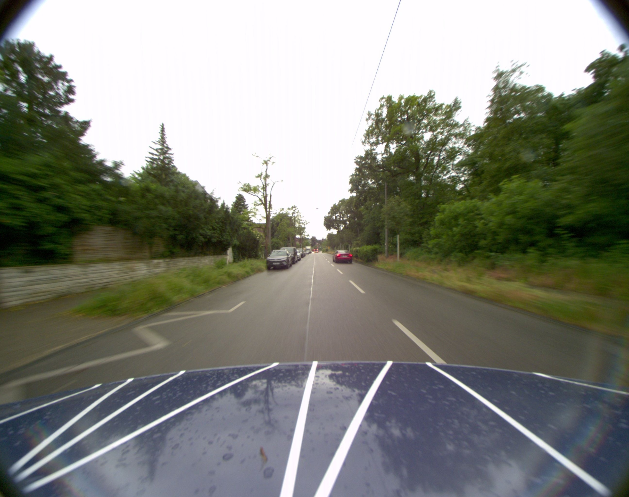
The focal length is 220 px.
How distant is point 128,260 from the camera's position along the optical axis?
10.5 m

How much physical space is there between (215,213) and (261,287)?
8.69 metres

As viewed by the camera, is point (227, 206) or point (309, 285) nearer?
point (309, 285)

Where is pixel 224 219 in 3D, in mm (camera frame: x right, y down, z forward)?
(-7300, -2531, 17691)

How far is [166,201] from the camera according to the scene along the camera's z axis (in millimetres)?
12196

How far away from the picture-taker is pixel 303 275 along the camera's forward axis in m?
14.3

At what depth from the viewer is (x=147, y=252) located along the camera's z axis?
38.1ft

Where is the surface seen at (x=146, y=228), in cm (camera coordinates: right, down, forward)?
(-809, -108, 1059)

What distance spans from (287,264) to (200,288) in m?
9.60

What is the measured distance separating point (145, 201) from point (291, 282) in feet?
31.7

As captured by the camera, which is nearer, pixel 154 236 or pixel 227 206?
pixel 154 236

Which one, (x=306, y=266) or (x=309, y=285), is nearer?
(x=309, y=285)

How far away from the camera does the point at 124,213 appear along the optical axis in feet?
31.2

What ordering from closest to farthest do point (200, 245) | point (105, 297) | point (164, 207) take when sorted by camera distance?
point (105, 297) → point (164, 207) → point (200, 245)

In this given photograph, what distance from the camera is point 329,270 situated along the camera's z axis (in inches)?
643

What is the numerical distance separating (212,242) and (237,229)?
3843 mm

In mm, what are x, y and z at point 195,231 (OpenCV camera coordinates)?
(-7432, -1181, 13630)

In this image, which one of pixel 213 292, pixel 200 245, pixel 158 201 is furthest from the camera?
pixel 200 245

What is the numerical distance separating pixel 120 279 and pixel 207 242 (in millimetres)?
8434

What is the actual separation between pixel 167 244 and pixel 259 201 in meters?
14.2

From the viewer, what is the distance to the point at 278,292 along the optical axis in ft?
28.5

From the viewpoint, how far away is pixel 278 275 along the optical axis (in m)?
14.5

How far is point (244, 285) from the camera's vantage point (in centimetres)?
1072
